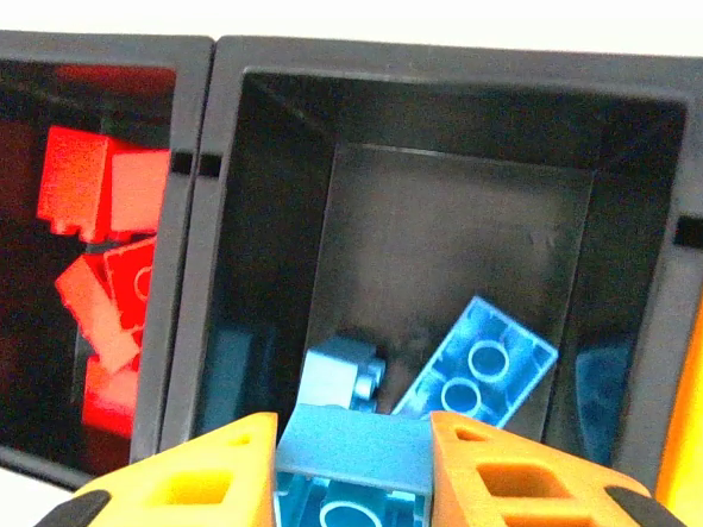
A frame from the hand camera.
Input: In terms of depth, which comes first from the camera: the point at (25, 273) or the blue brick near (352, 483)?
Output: the blue brick near (352, 483)
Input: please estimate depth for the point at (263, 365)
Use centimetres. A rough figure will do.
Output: 16 centimetres
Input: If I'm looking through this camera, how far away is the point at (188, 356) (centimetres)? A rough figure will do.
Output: 13 centimetres
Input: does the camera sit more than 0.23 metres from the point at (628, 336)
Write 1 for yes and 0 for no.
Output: 0
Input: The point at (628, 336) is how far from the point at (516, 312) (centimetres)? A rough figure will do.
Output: 7 centimetres
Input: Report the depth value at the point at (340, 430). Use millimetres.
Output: 91 millimetres
